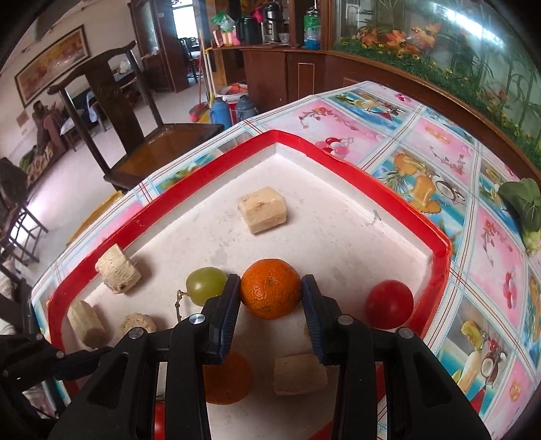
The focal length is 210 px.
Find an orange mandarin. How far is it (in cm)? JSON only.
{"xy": [271, 288], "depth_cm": 10.6}
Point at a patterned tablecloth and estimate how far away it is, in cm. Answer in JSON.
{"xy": [440, 149], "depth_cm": 22.9}
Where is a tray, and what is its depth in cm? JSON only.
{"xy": [382, 190], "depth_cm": 14.5}
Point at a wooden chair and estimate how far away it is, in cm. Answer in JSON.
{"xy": [135, 135], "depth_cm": 71.9}
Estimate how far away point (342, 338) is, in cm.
6.9
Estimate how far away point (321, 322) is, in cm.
7.7
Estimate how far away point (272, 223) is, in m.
0.151
